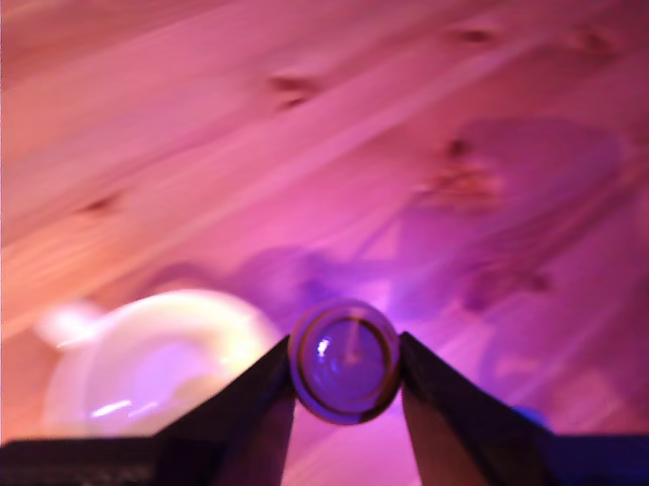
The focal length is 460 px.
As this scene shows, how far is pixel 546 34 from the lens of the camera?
0.38 m

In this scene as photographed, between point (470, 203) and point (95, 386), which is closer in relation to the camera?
point (95, 386)

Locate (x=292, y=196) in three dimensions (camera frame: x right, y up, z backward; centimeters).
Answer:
(-2.3, 3.3, -29.3)

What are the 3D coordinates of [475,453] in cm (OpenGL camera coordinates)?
(2.3, -3.2, -7.1)

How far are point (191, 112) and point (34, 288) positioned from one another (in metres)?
0.14

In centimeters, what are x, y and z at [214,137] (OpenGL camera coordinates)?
(-7.3, 7.1, -29.6)

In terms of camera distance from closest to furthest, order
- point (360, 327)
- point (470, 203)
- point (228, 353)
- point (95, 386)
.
point (360, 327), point (95, 386), point (228, 353), point (470, 203)

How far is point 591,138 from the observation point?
13.92 inches

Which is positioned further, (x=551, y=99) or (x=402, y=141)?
(x=551, y=99)

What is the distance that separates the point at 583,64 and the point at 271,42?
0.26 meters

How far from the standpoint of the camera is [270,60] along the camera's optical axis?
12.69 inches

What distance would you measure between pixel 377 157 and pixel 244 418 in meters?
0.25

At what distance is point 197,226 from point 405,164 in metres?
0.14

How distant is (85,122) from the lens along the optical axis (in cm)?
28.4

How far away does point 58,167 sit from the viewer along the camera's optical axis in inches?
10.71

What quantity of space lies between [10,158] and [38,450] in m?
0.27

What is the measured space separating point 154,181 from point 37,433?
0.15m

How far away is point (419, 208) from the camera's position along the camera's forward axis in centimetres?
30.8

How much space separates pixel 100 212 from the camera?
0.881 feet

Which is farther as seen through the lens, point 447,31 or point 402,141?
point 447,31

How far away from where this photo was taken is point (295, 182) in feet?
0.97

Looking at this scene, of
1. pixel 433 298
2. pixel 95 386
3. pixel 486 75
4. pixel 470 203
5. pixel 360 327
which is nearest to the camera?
pixel 360 327

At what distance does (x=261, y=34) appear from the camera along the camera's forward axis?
0.33m
